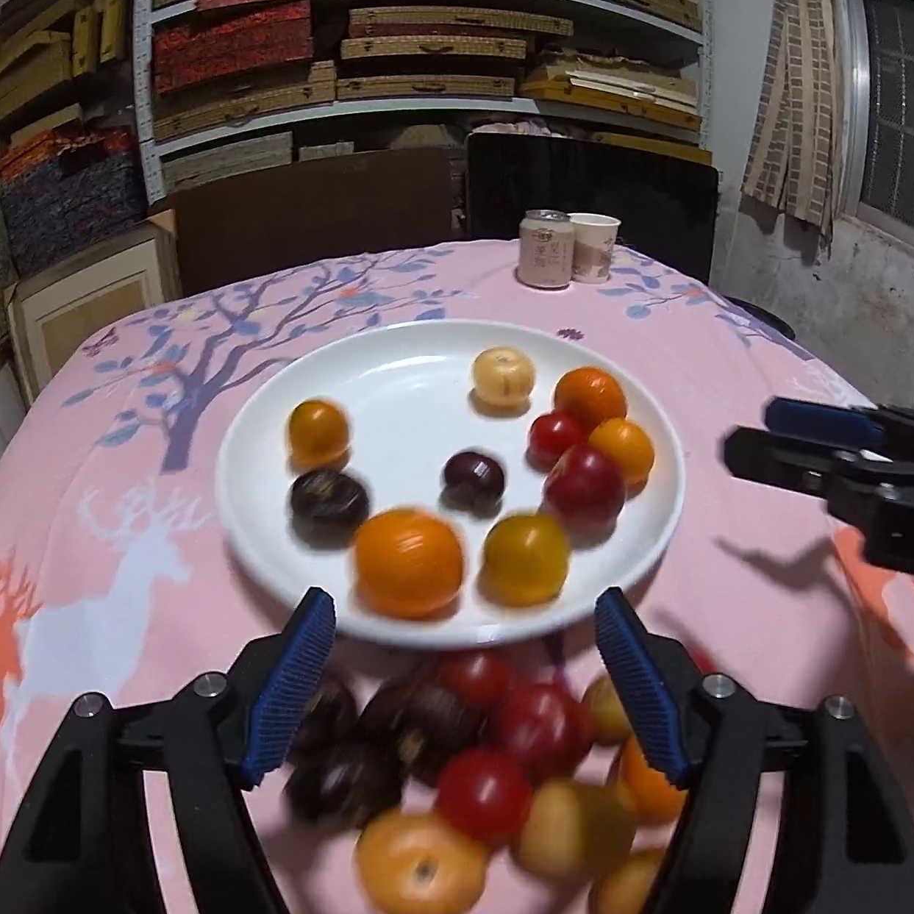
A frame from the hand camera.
Input: If someone said the paper cup is nearer the camera than the small orange at (x=623, y=448), would they be wrong or right?
Output: wrong
Input: With a depth crop keeping only points farther than some threshold, which of the small orange at (x=623, y=448) or the paper cup could be kept while the other is removed?
Output: the paper cup
Input: If this photo were printed as a transparency, would the small orange at (x=623, y=448) appear on the left or right when viewed face-up?
Output: right
